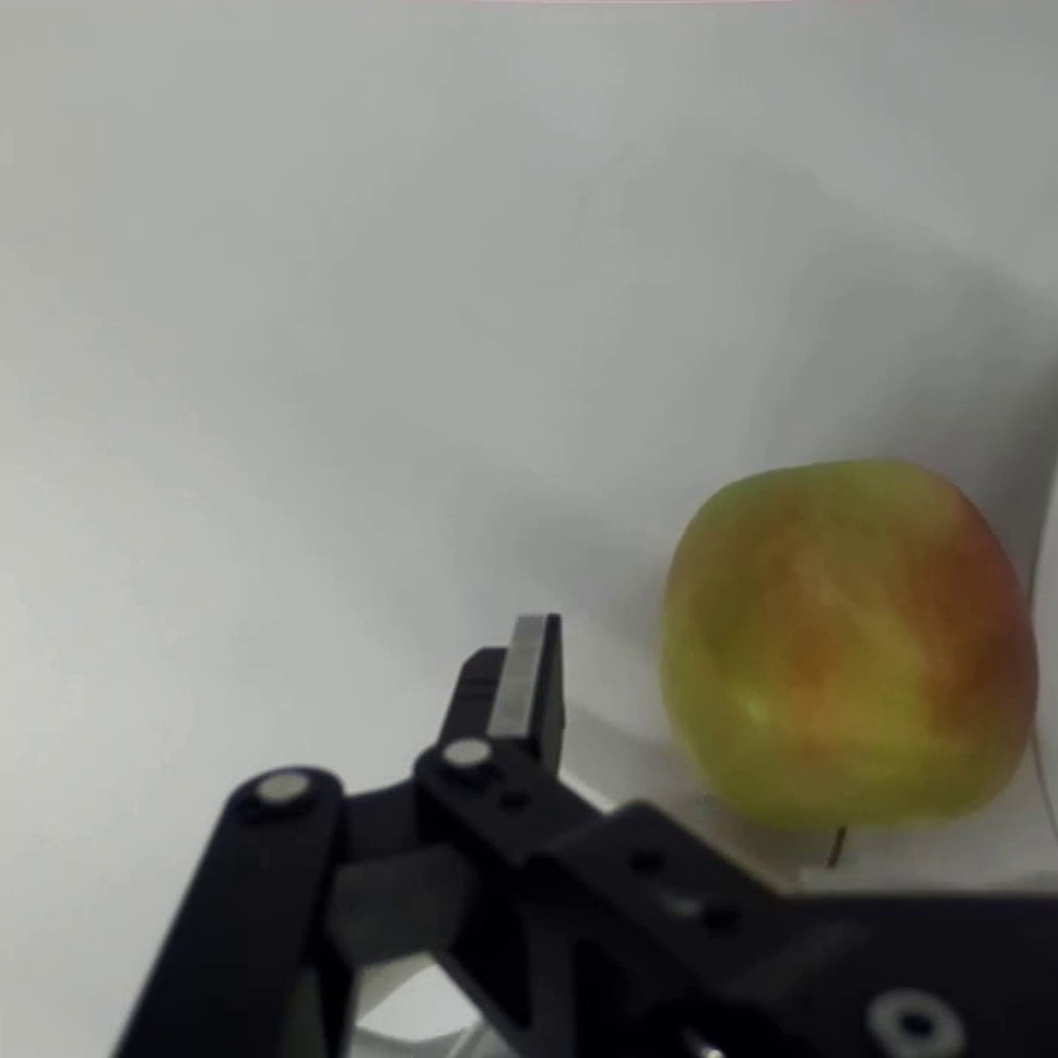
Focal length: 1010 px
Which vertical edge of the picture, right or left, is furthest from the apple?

left

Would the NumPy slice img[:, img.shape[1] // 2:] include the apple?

yes

